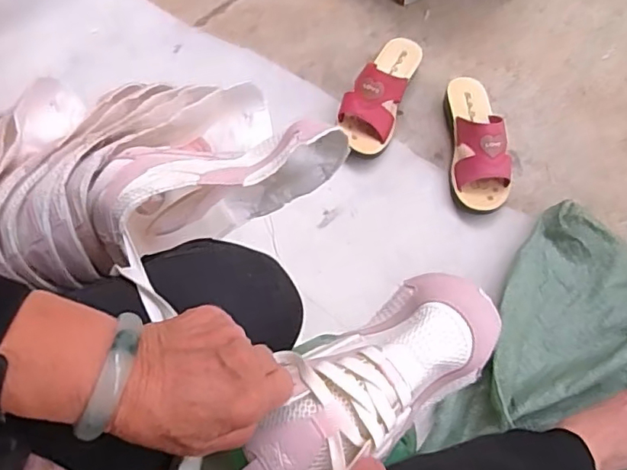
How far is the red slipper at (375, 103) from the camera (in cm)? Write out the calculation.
Edge pixels: (398, 37), (353, 151)
Actual span parallel to the image plane ≈ 19.1 cm
Span in the image = √((398 − 353)² + (151 − 37)²) = 123 px
Focal length ≈ 560 px
Distance from the camera = focal length × actual span / span in the image = 560 × 19.1 / 123 = 87.0 cm
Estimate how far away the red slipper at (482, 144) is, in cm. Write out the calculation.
Edge pixels: (473, 78), (483, 213)
Actual span parallel to the image plane ≈ 20.1 cm
Span in the image = √((483 − 473)² + (213 − 78)²) = 135 px
Distance from the camera = focal length × actual span / span in the image = 560 × 20.1 / 135 = 83.4 cm
